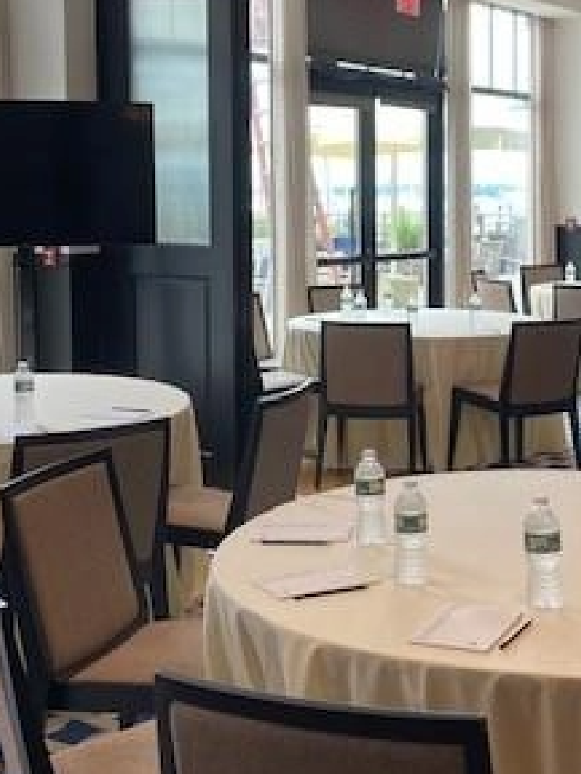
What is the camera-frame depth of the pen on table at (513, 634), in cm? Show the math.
Edges: (497, 649), (531, 618)
Actual size across the line of sight ≈ 8.1 cm
Size in the image = √((531 - 497)² + (649 - 618)²) = 46 px
Focal length ≈ 1450 px
Depth = focal length · actual size / size in the image = 1450 · 8.1 / 46 = 255.3 cm
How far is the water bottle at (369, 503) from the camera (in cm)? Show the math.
Edges: (369, 448), (370, 546)
Actual size across the line of sight ≈ 22.2 cm
Size in the image = √((370 - 369)² + (546 - 448)²) = 98 px
Depth = focal length · actual size / size in the image = 1450 · 22.2 / 98 = 328.5 cm
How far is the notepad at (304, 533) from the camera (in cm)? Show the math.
Edges: (258, 534), (350, 534)
Actual size across the line of sight ≈ 21.4 cm
Size in the image = 350 - 258 = 92 px
Depth = focal length · actual size / size in the image = 1450 · 21.4 / 92 = 337.3 cm
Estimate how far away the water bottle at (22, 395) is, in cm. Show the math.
Edges: (24, 359), (24, 430)
Actual size across the line of sight ≈ 24.9 cm
Size in the image = 430 - 359 = 71 px
Depth = focal length · actual size / size in the image = 1450 · 24.9 / 71 = 508.5 cm
